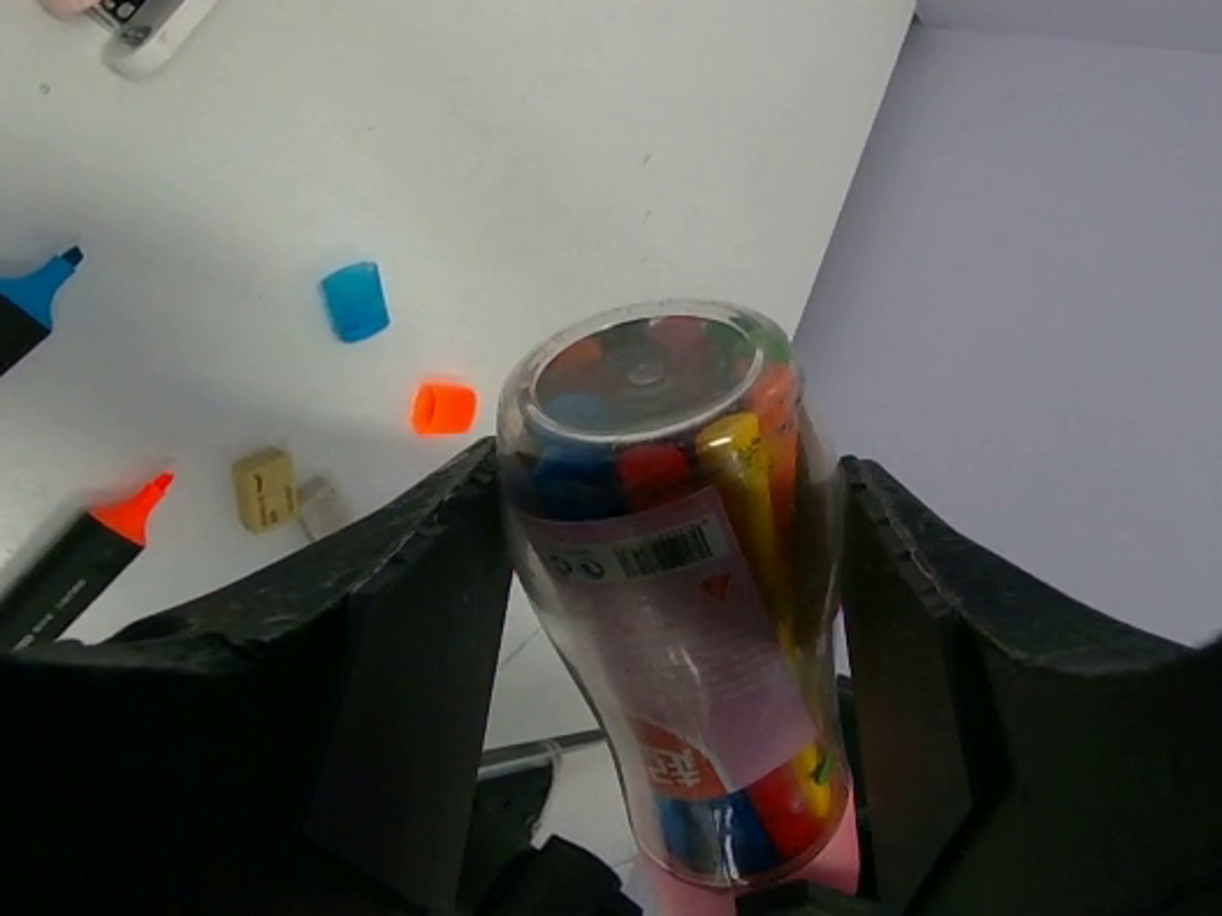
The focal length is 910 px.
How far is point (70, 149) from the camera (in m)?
0.310
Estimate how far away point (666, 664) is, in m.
0.133
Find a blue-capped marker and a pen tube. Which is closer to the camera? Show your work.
Blue-capped marker: at (10, 307), depth ≈ 29.5 cm
Pen tube: at (103, 539), depth ≈ 34.2 cm
Depths: 29.5 < 34.2
Closer to the camera: blue-capped marker
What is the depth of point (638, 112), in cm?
55.6
